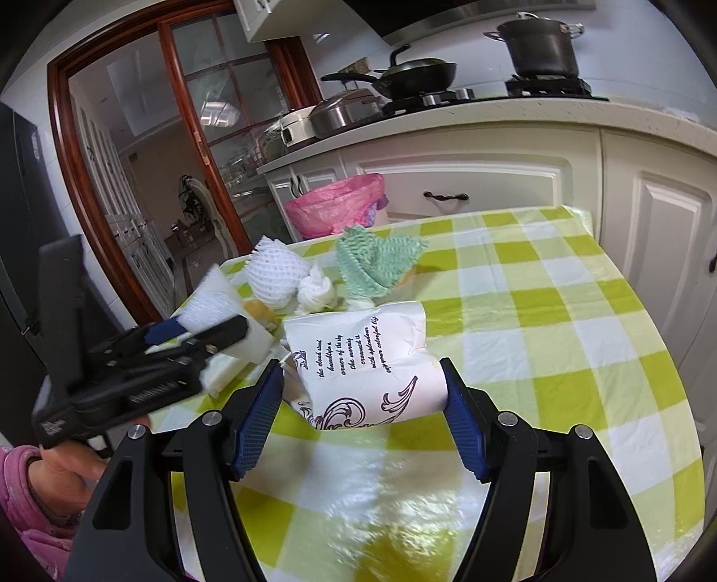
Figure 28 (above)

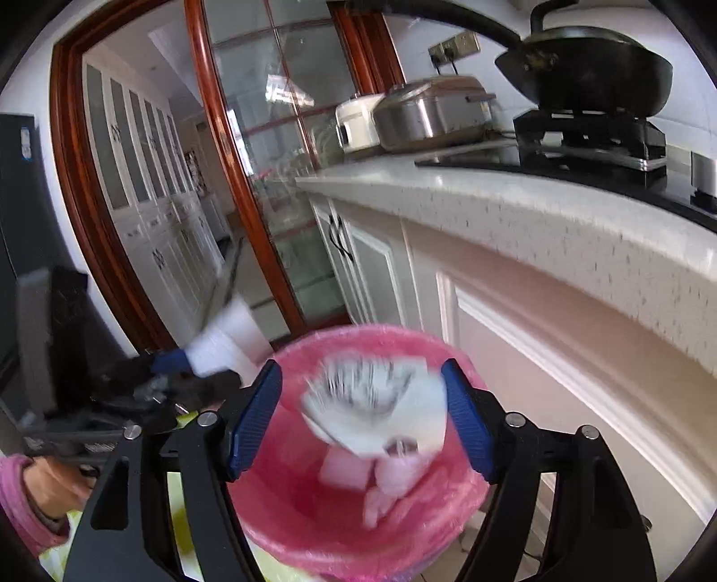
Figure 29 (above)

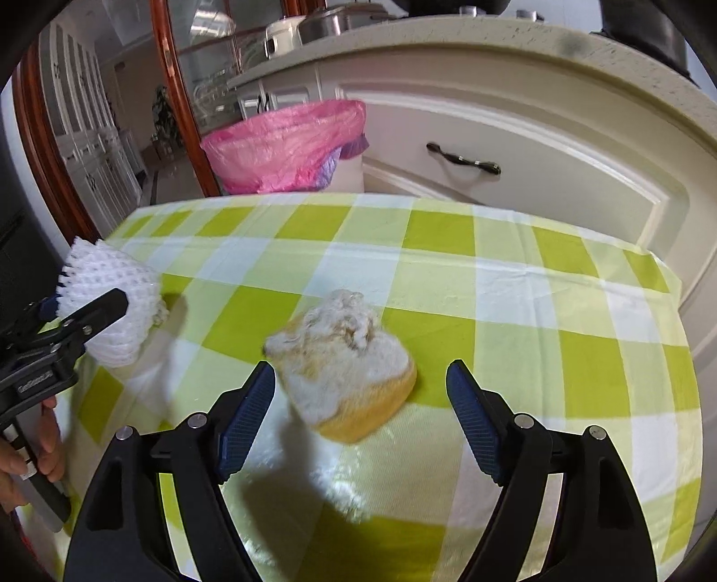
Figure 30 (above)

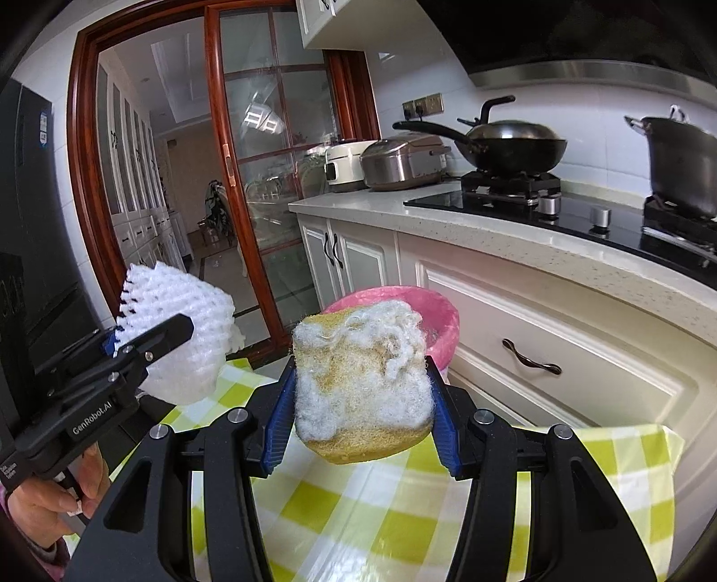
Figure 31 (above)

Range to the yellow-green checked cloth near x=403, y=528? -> 8.3 in
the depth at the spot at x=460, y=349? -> 23.0 in
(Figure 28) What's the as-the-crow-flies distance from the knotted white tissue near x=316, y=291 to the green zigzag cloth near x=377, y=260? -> 3.2 in
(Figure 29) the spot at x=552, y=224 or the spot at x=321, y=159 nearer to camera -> the spot at x=552, y=224
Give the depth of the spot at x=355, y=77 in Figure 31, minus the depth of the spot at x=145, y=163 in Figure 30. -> -89.7 in
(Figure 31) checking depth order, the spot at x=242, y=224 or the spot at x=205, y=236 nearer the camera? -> the spot at x=242, y=224
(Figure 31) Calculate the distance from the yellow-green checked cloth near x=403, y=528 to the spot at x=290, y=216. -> 56.8 in
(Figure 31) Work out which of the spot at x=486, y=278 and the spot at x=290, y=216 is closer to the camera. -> the spot at x=486, y=278
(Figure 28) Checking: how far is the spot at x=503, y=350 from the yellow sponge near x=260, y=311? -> 10.2 in
